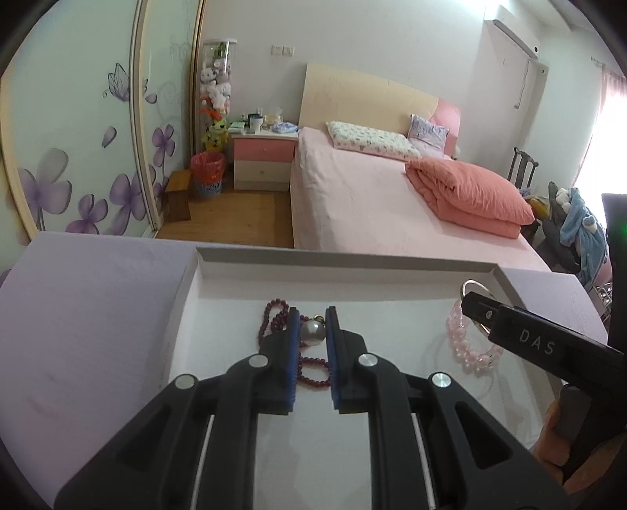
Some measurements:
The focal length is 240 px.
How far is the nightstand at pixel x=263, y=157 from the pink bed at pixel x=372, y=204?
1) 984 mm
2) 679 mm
1) 984 mm
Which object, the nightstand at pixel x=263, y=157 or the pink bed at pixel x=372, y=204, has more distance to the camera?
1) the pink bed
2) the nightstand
2) the nightstand
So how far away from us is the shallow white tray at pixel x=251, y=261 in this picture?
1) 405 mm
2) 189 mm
2) 189 mm
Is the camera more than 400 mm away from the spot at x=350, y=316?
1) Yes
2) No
2) No
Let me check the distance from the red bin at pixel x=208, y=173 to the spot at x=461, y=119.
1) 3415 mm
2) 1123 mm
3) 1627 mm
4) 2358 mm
4) 2358 mm
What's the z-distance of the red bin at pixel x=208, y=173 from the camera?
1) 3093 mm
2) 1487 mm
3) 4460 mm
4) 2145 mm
2) 1487 mm
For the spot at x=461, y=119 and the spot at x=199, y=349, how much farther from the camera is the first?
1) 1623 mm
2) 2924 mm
1) 1623 mm
